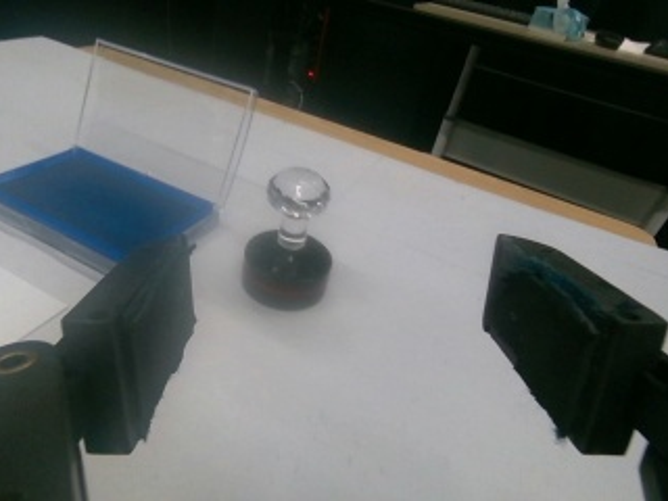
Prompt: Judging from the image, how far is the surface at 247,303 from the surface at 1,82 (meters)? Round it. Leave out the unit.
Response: 0.41

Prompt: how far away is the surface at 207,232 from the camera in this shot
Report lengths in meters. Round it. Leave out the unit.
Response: 0.31

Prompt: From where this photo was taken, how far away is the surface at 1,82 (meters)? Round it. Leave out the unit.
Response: 0.45

